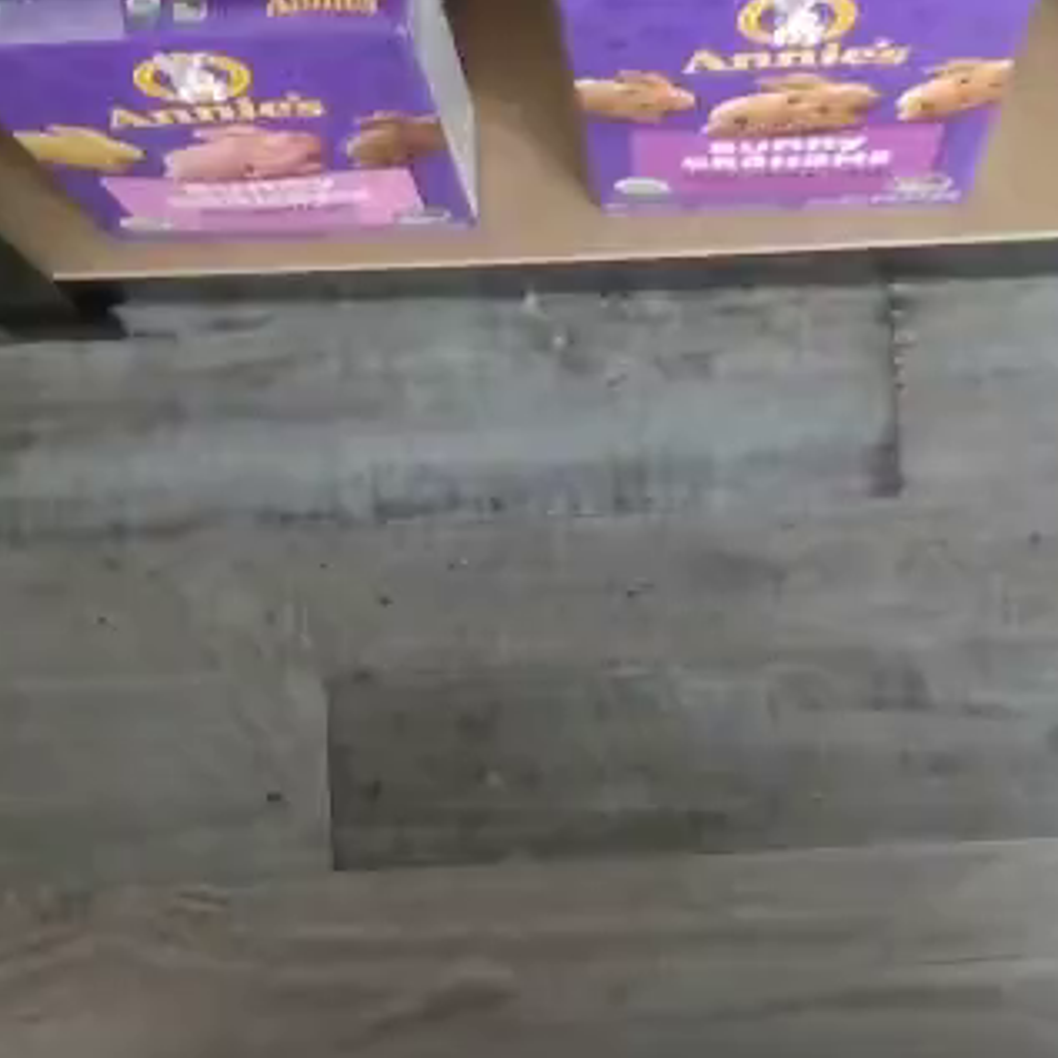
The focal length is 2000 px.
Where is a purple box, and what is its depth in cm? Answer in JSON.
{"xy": [732, 81], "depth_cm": 63.4}
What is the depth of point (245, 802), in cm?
83.2
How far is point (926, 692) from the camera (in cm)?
81.5
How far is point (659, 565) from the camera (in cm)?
82.6
